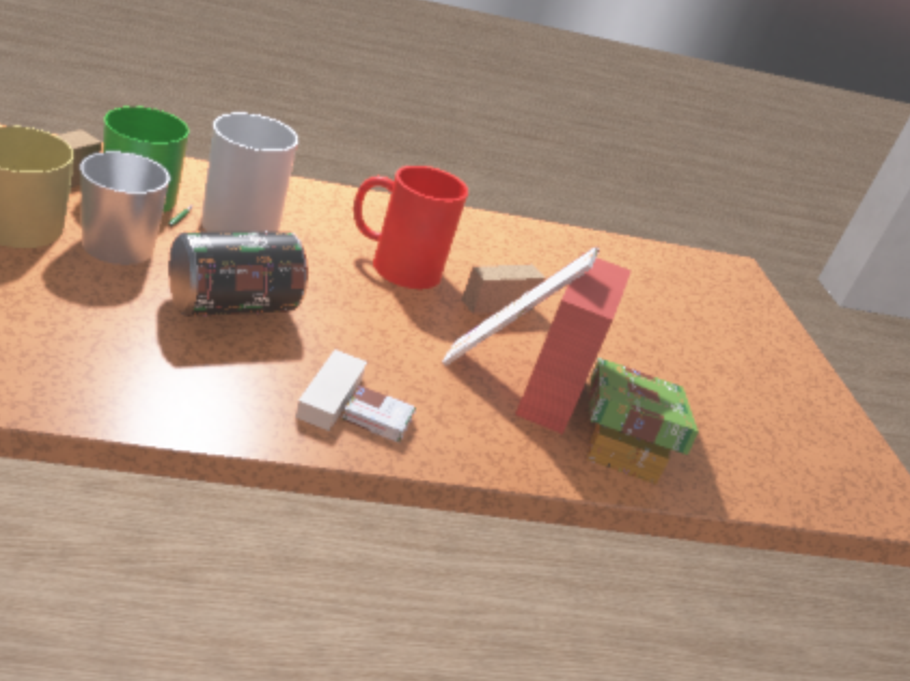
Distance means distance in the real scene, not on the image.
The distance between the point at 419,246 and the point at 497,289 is 9.0 cm.
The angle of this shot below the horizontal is 31°.
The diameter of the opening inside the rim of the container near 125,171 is 7.7 cm.
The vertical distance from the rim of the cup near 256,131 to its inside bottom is 9.9 cm.
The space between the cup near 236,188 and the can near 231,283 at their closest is 7.1 cm.
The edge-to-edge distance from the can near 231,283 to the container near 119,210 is 4.3 cm.
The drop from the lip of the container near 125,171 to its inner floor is 7.4 cm.
